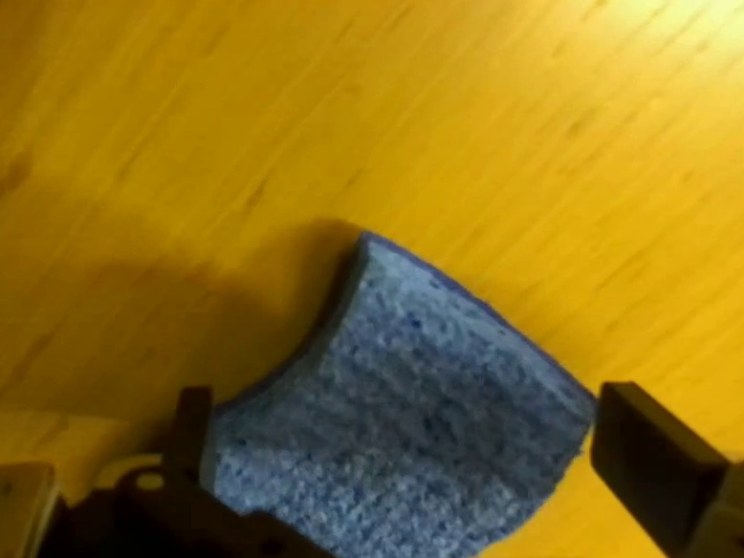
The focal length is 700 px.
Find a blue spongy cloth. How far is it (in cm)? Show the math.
Location: (400, 443)
Edges: (296, 354), (510, 530)
Size in the image = √((510 − 296)² + (530 − 354)²) = 277 px
Physical size ≈ 6.6 cm
Distance = focal length × physical size ÷ size in the image = 700 × 6.6 ÷ 277 = 16.7 cm
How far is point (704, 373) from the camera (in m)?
0.174
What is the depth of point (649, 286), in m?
0.163
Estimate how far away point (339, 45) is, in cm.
13.7
